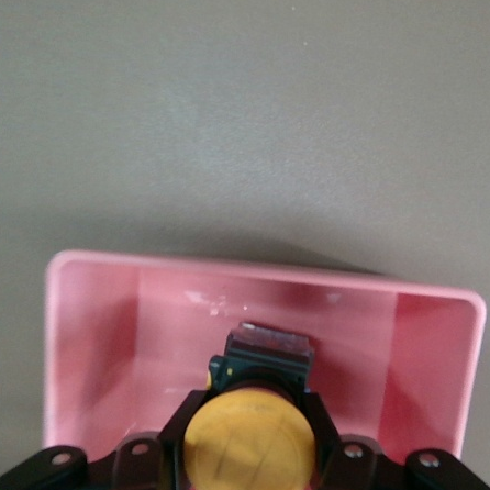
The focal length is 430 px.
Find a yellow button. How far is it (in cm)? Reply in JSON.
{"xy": [251, 442], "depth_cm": 12.1}
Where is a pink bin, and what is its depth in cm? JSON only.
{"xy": [137, 325], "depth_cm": 20.6}
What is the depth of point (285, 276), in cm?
14.8
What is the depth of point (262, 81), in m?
0.196
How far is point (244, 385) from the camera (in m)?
0.139
